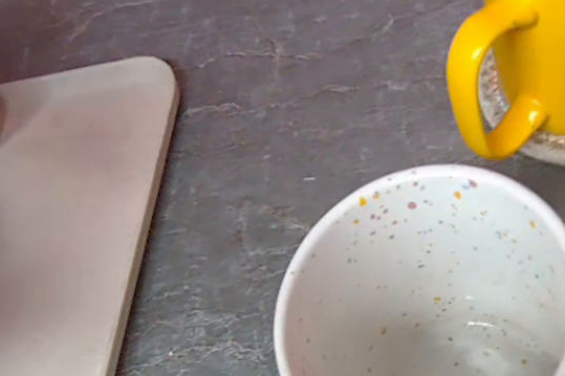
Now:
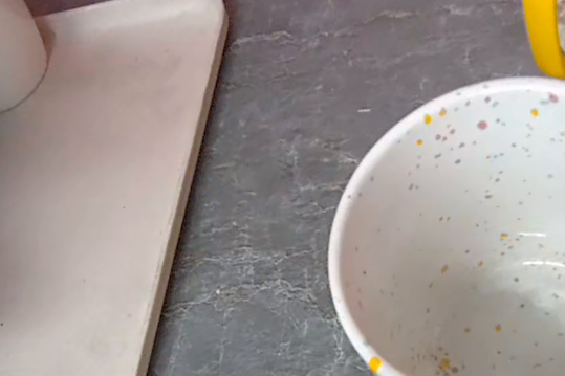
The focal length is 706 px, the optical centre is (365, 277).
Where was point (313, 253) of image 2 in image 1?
[262, 316]
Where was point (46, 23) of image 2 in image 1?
out of view
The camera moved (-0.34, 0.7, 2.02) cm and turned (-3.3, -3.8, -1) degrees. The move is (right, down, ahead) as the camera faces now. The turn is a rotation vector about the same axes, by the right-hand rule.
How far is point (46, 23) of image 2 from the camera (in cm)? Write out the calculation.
Same point in image 1: out of view, so can't triangulate
Estimated depth ≈ 44.4 cm
